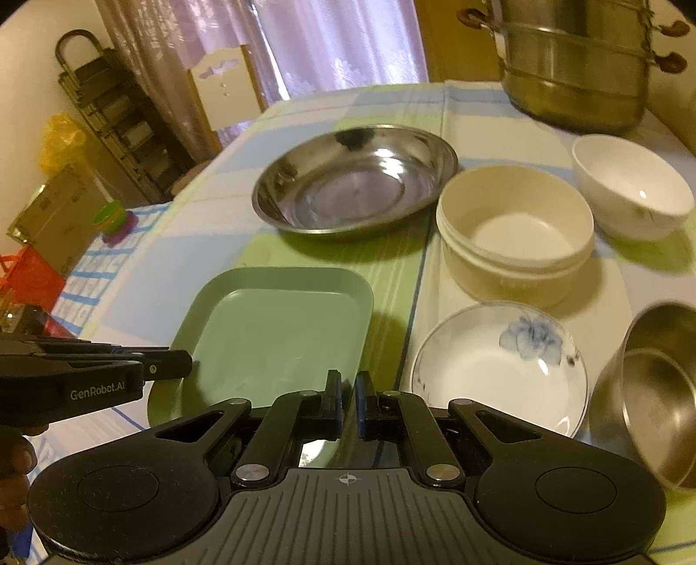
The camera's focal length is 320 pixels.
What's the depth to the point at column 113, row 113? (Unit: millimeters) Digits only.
1435
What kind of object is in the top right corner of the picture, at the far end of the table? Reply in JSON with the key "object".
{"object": "metal pot"}
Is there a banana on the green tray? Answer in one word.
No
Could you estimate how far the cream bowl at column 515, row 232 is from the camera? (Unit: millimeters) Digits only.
246
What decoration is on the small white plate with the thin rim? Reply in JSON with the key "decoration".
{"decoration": "blue flower"}
